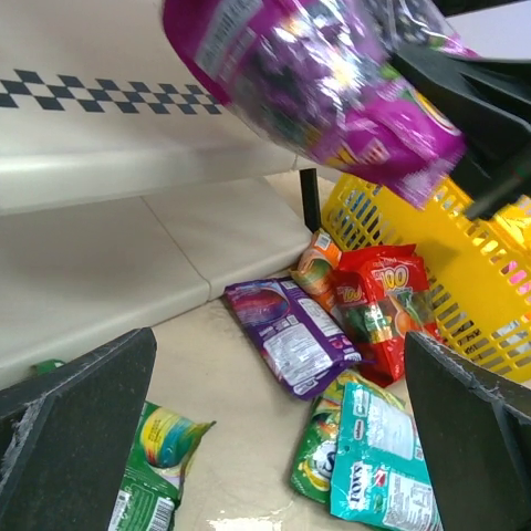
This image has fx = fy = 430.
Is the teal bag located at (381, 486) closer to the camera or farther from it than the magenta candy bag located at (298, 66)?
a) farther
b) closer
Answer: a
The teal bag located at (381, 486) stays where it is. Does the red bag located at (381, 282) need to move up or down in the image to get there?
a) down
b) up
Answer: a
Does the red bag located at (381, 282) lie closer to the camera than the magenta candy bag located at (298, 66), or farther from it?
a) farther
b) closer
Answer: a
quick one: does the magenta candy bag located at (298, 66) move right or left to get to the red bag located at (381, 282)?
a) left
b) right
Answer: b
